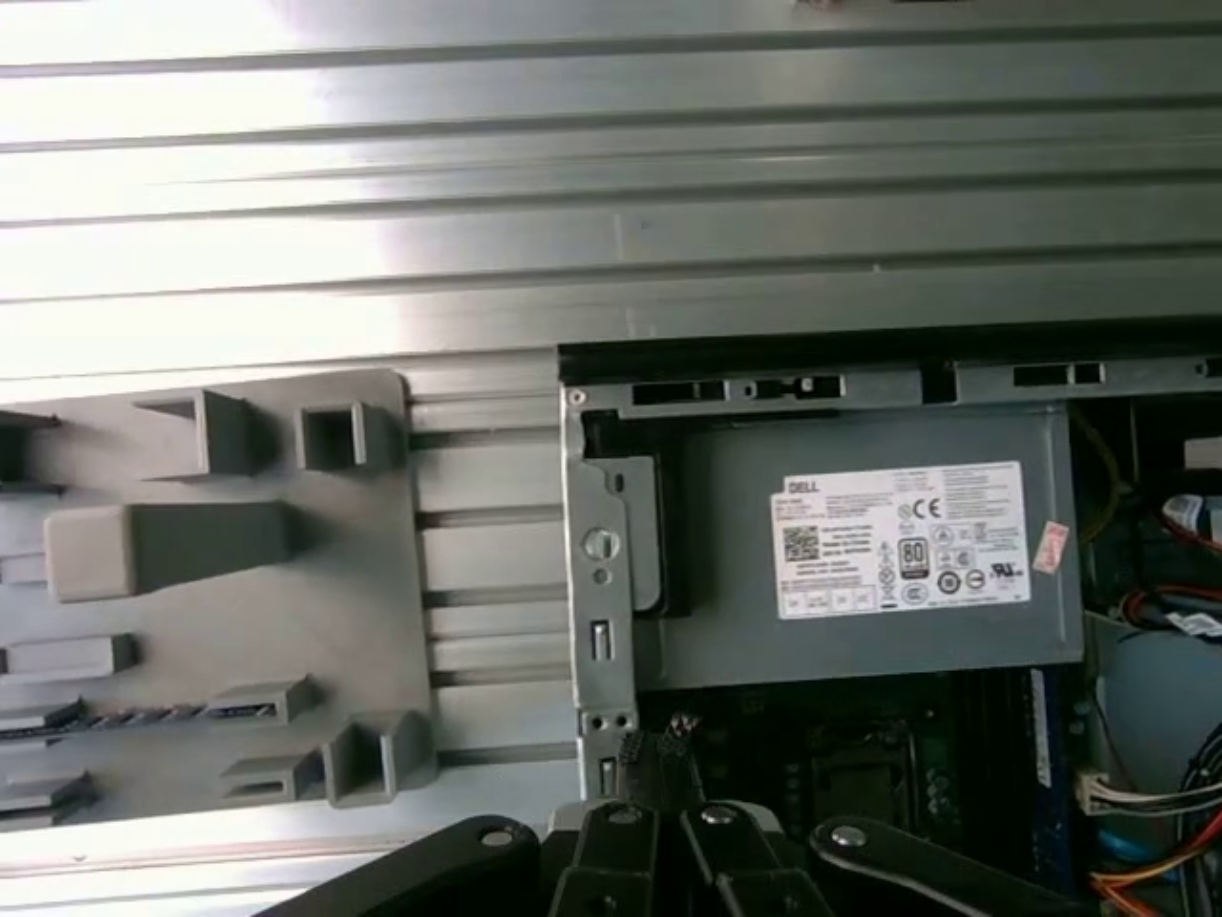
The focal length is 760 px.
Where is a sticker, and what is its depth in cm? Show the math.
Position in the image: (902, 539)
Edge pixels: (773, 548), (1025, 531)
Size in pixels = √((1025 − 773)² + (548 − 531)²) = 253 px
True size ≈ 7.8 cm
Distance = focal length × true size ÷ size in pixels = 760 × 7.8 ÷ 253 = 23.4 cm
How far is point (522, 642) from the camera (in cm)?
37.7
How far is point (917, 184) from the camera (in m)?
0.388
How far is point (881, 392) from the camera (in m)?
0.219
